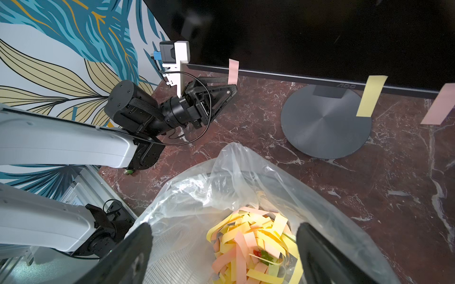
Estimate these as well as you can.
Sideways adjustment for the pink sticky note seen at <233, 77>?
Maybe 0.016 m right.
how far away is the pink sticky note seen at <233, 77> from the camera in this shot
Roughly 0.314 m.
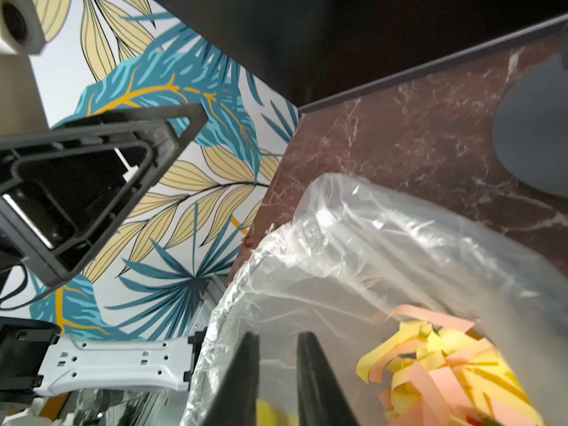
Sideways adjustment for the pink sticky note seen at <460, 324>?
Maybe 0.166 m right.
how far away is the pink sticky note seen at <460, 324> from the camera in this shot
Roughly 0.249 m.
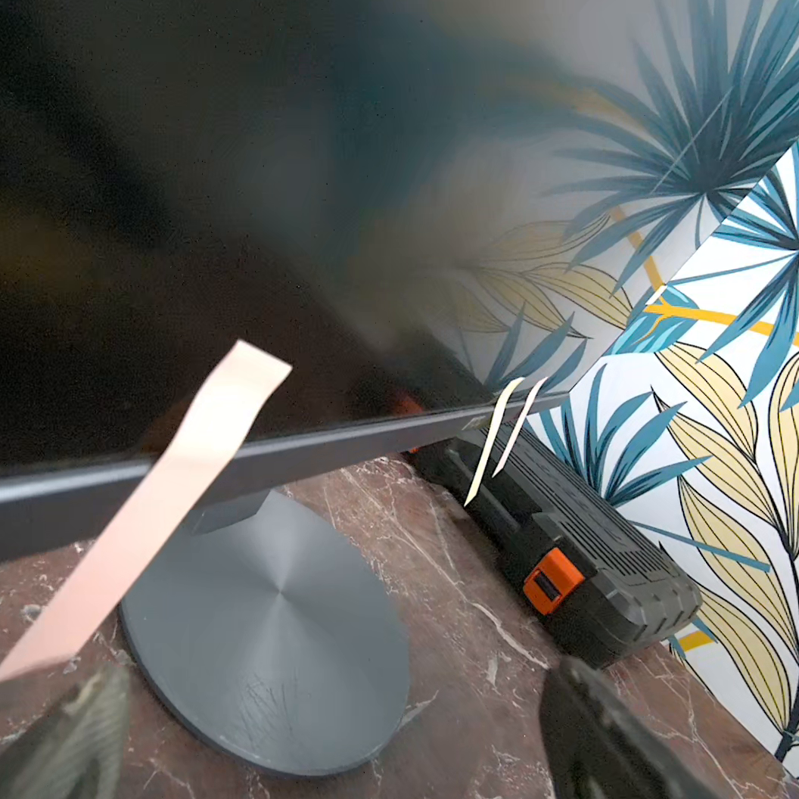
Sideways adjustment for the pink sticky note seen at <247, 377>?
Maybe 0.016 m left.
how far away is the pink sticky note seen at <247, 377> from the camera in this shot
Roughly 0.093 m.
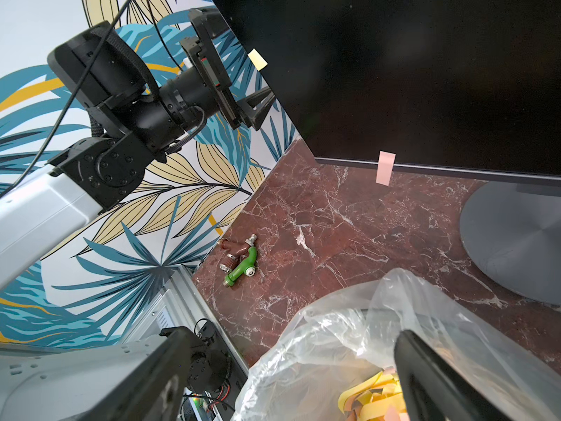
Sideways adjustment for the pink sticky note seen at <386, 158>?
Maybe 0.126 m right.
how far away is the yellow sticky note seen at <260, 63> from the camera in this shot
Roughly 0.264 m.
